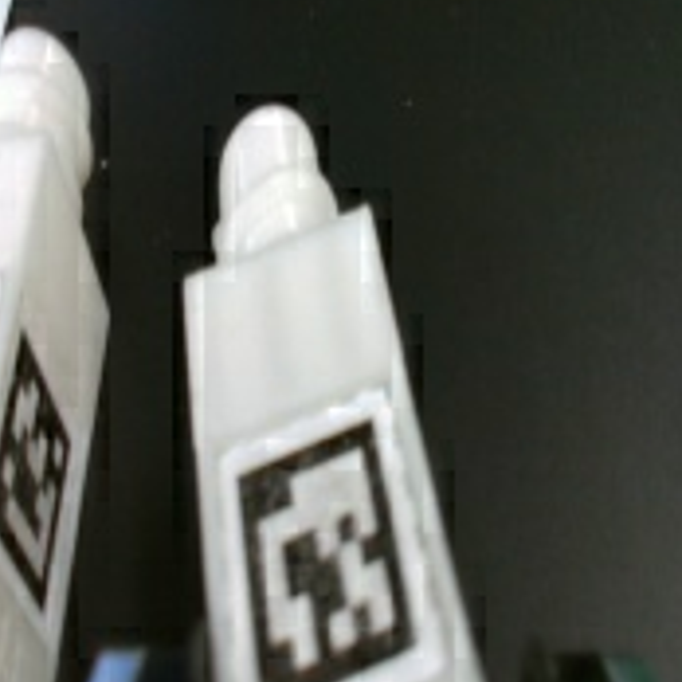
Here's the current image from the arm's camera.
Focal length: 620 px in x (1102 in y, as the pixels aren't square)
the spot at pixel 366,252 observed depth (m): 0.10
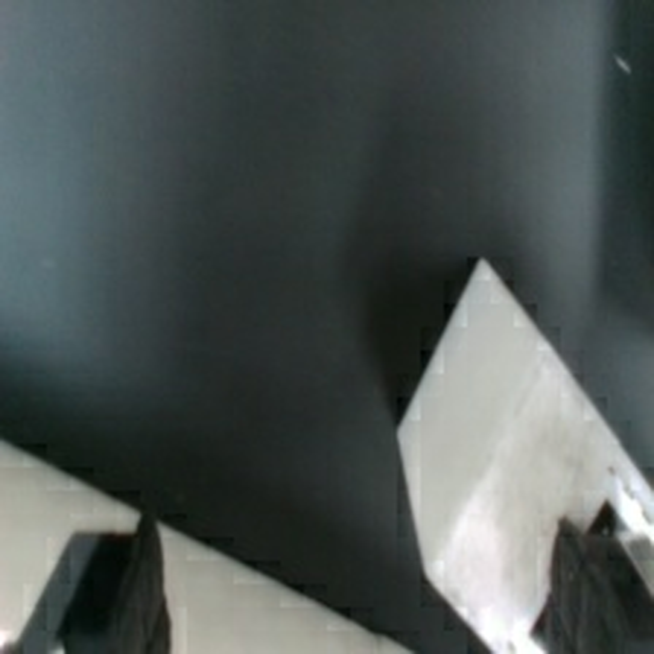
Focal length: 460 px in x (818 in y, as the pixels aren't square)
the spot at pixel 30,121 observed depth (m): 0.09
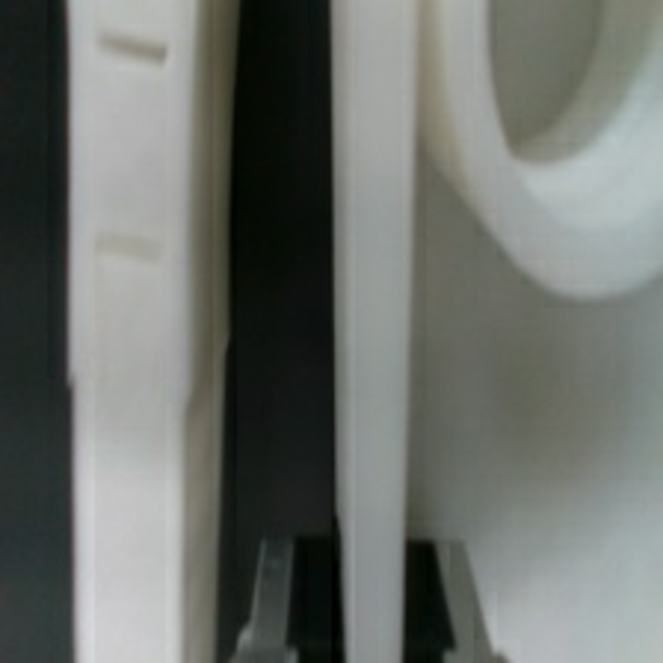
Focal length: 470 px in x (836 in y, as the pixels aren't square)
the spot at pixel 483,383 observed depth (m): 0.08
